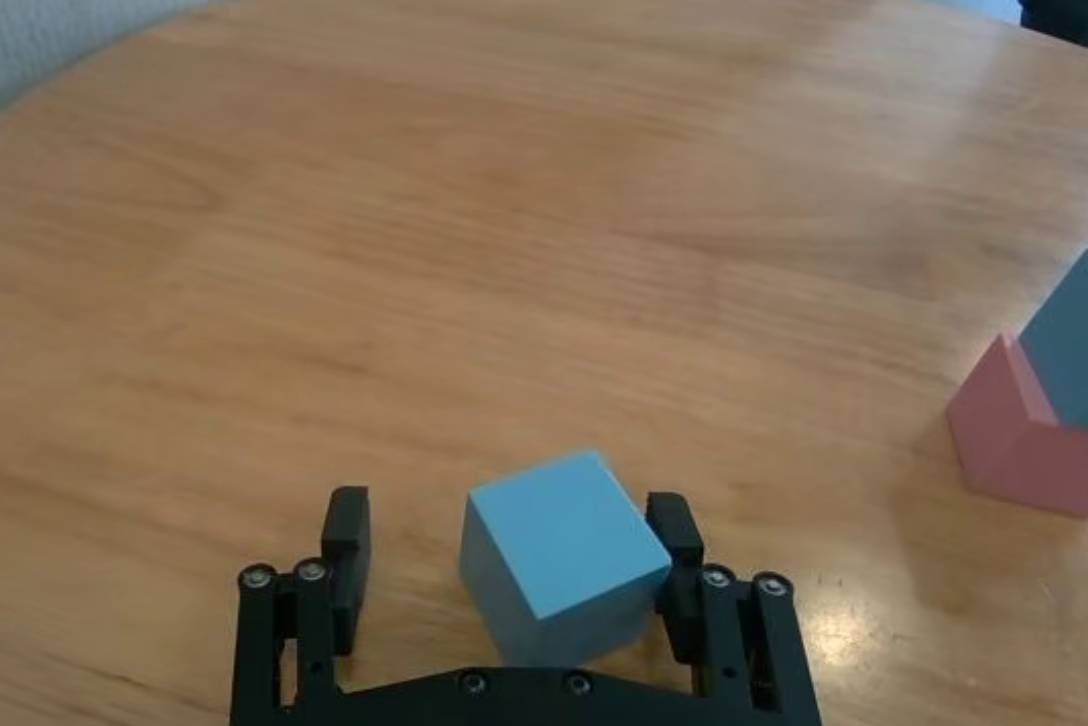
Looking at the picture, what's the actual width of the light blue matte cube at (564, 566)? Just about 39 mm.
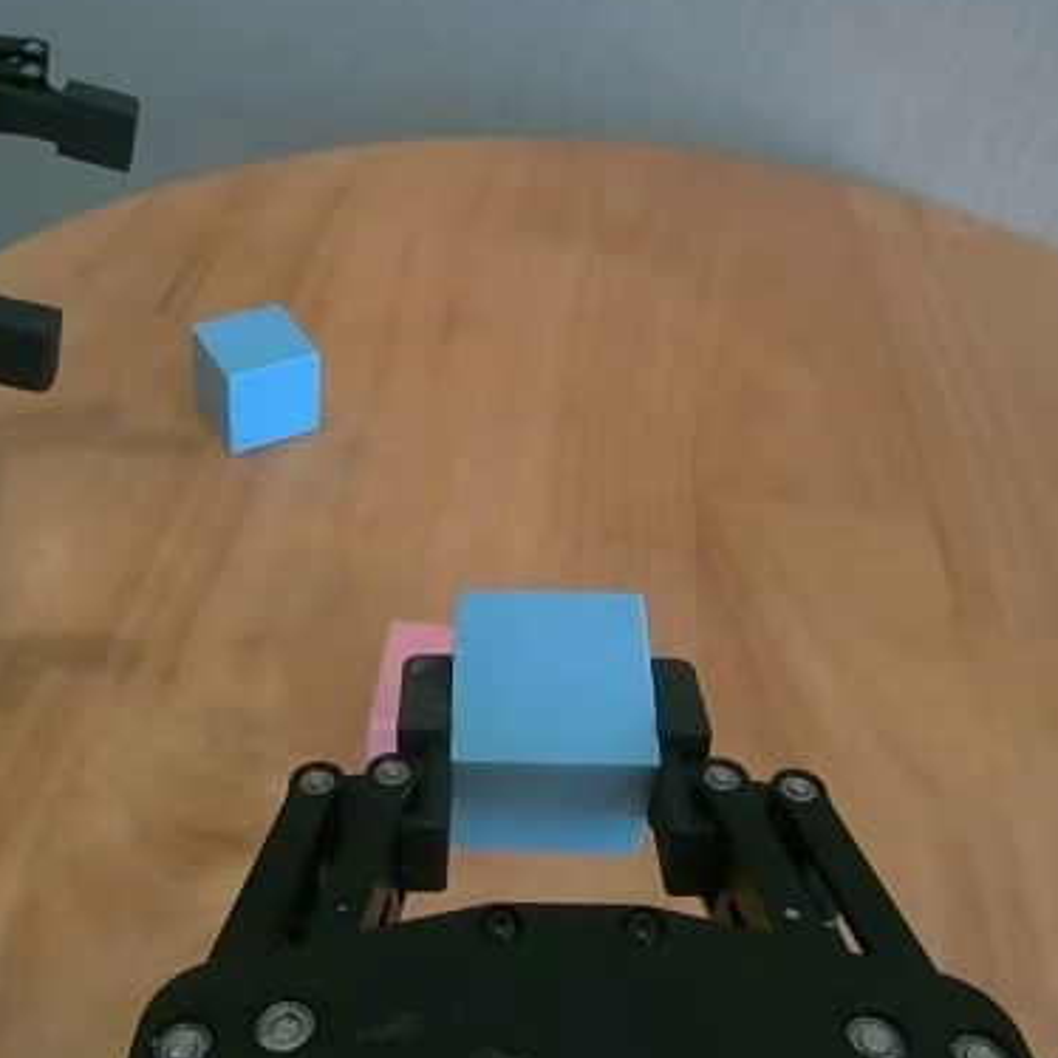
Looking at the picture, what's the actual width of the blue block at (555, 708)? Just about 27 mm.
